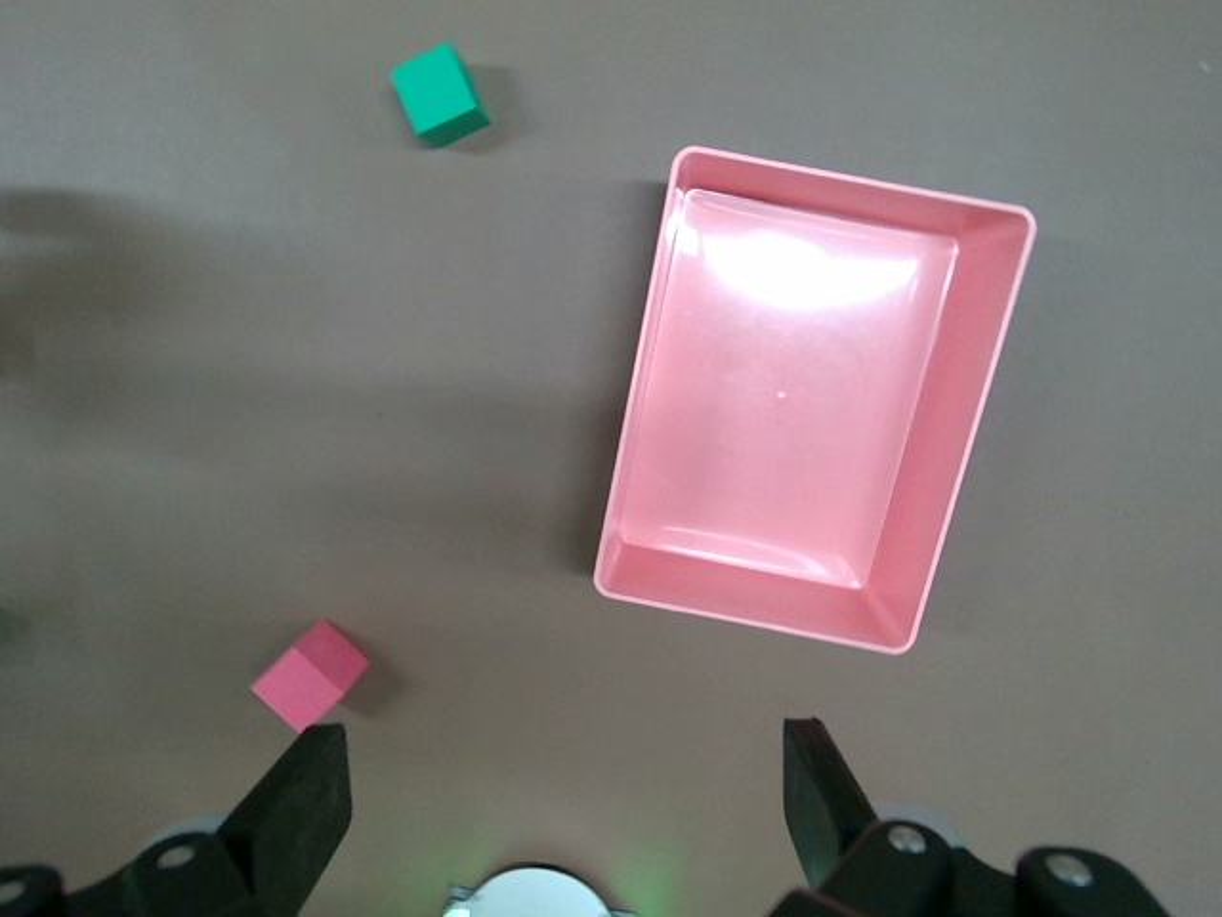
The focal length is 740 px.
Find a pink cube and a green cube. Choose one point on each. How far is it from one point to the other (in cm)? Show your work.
Pink cube: pixel (319, 667), depth ≈ 60.9 cm
Green cube: pixel (434, 86), depth ≈ 53.3 cm
Gap in the image plane ≈ 45.7 cm
Depth gap = 60.9 - 53.3 = 7.6 cm
Distance = √(gap in the image plane² + depth gap²) = √(45.7² + 7.6²) = 46.3 cm
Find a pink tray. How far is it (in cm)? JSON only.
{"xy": [829, 310], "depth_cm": 59.2}
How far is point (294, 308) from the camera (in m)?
0.622
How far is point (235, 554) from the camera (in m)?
0.670
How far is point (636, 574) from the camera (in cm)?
58.6
